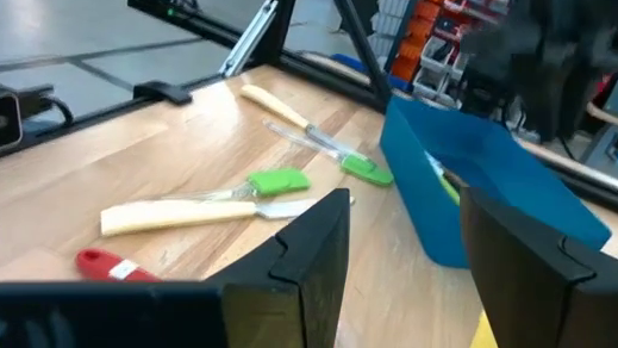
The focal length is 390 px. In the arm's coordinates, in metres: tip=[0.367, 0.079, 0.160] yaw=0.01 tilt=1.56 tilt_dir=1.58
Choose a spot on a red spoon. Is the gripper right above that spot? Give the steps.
Red spoon: at (100, 265)
Where the gripper would land: below the picture
Error right in the picture ≈ -0.133 m
Error up in the picture ≈ 0.096 m
Picture right, in the arm's axes = (cos(yaw), sin(yaw)) = (cos(0.01), sin(0.01)) = (1.000, 0.010)
Picture up, in the arm's axes = (-sin(yaw), cos(yaw)) = (-0.010, 1.000)
Move = error right × picture right + error up × picture up = -0.133 × (1.000, 0.010) + 0.096 × (-0.010, 1.000) = (-0.134, 0.095) m
New position = tip + move = (0.367, 0.079) + (-0.134, 0.095) = (0.233, 0.174) m
Length of the move = √((-0.134)² + 0.095²) = 0.164 m
Lined up (within 0.02 m)? 0.164 ≥ 0.02, so no
